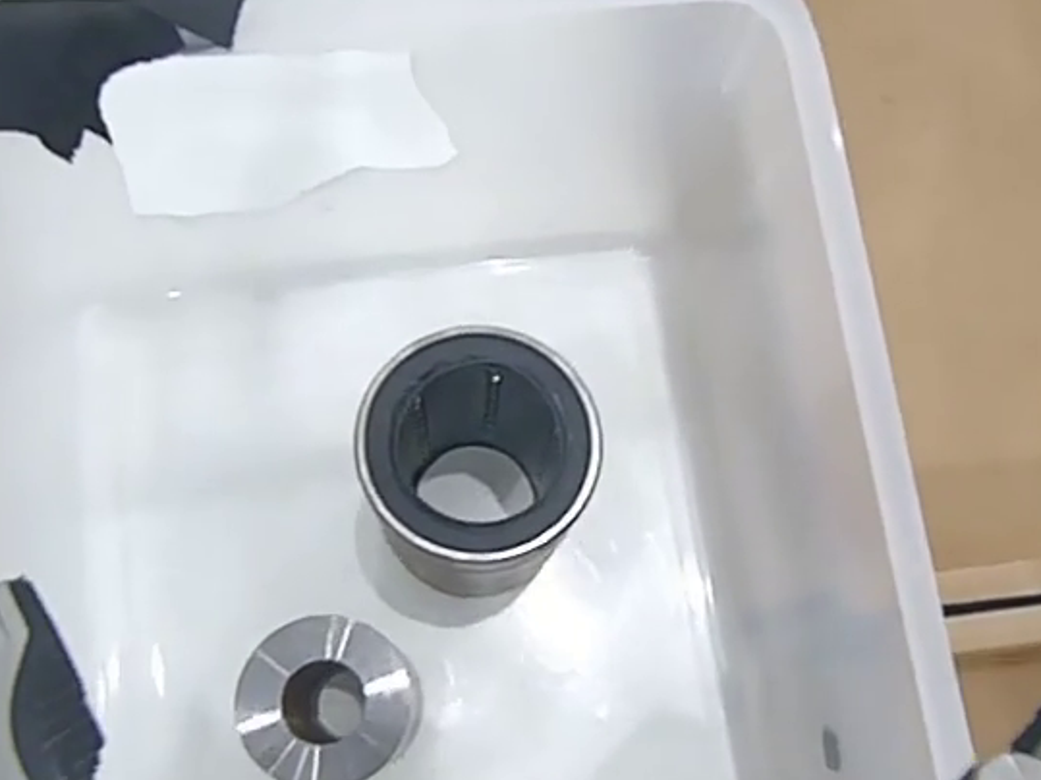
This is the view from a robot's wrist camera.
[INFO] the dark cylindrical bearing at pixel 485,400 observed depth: 21.9 cm
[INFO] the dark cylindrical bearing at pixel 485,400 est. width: 5.1 cm
